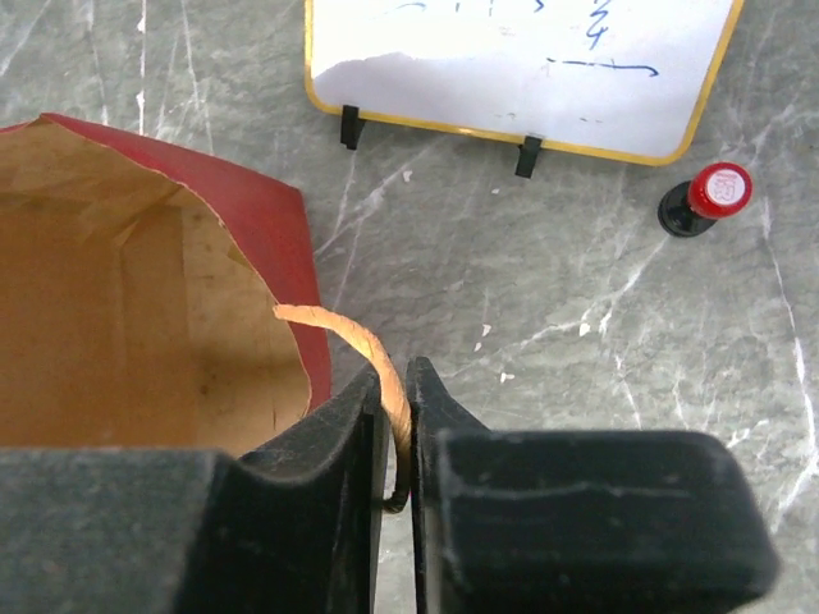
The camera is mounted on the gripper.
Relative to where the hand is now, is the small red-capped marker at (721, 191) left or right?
right
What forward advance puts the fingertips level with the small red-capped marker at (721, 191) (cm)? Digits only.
17.7
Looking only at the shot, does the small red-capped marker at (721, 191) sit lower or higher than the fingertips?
higher
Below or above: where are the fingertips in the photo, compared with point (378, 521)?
above
